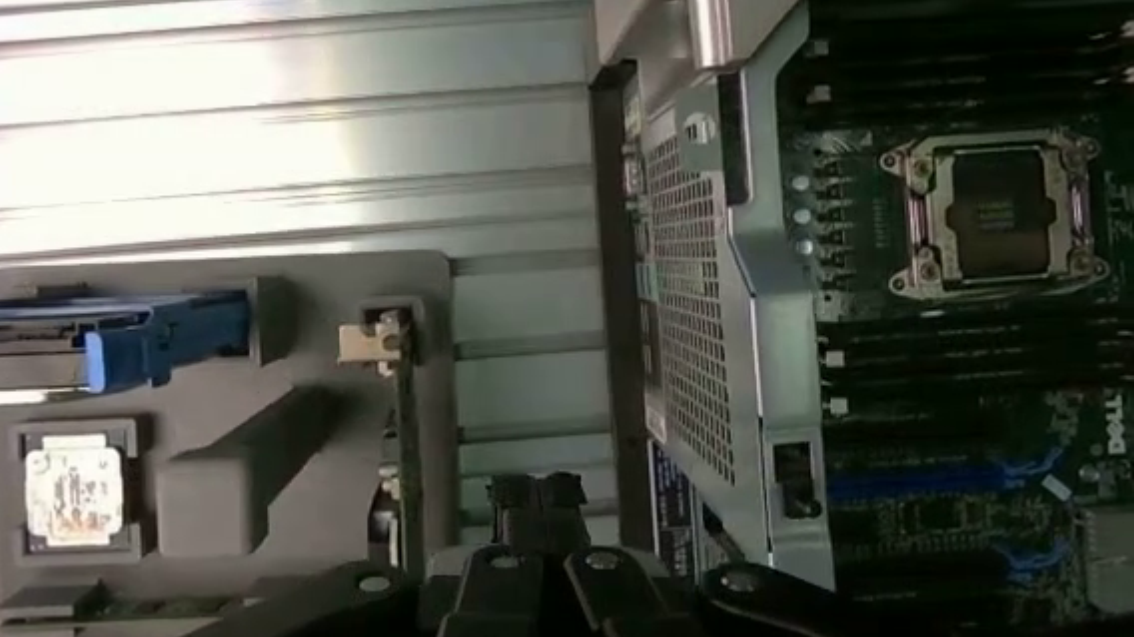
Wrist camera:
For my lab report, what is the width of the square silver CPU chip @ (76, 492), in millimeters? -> ~44 mm
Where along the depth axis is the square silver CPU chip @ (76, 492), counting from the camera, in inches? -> ~13.6 in
